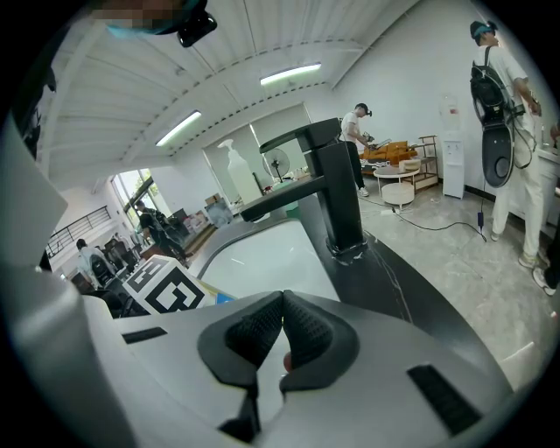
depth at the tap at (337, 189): 16 centimeters
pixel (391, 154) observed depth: 207 centimeters
